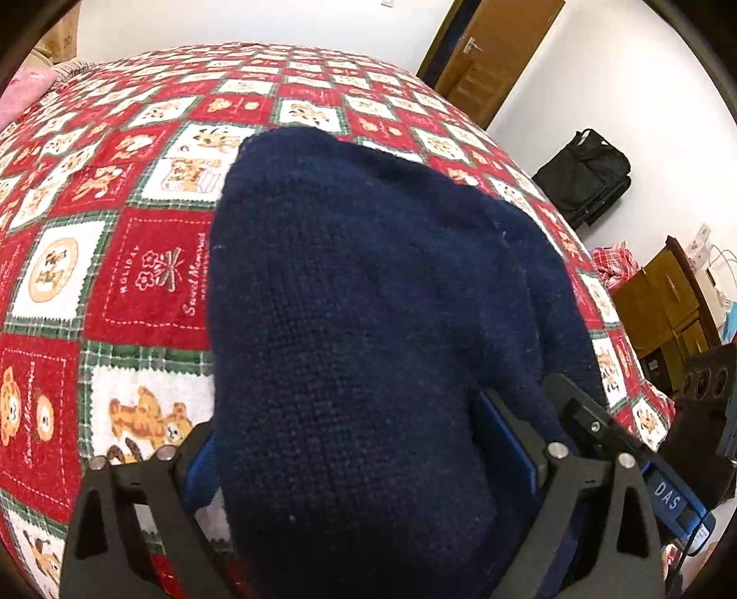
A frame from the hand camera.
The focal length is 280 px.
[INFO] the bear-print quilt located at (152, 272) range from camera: 12.3cm
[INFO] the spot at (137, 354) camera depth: 10.1cm
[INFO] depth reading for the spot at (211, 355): 11.5cm
